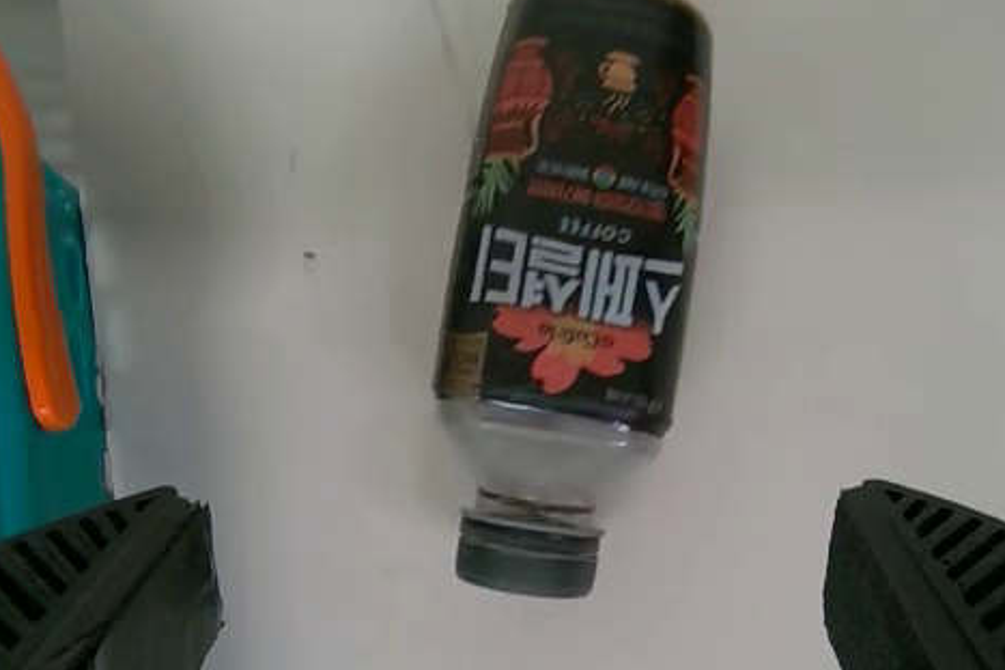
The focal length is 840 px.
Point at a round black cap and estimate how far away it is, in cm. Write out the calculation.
Position in the image: (504, 556)
Endpoints: (459, 549), (594, 567)
Apparent span = sqrt((594 - 459)^2 + (567 - 549)^2) = 136 px
True span ≈ 3.7 cm
Depth = focal length * true span / apparent span = 840 * 3.7 / 136 = 22.9 cm
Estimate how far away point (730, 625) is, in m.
0.28
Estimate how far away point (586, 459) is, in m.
0.22
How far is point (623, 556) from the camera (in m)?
0.27
